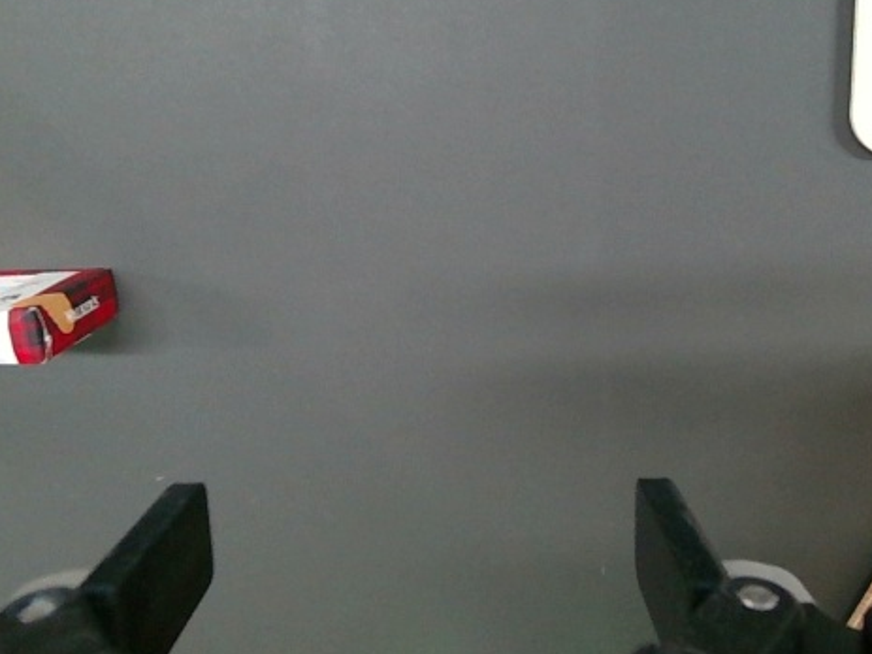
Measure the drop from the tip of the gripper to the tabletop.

41.8 cm.

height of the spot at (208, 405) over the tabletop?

0.0 cm.

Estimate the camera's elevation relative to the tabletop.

56.6 cm.

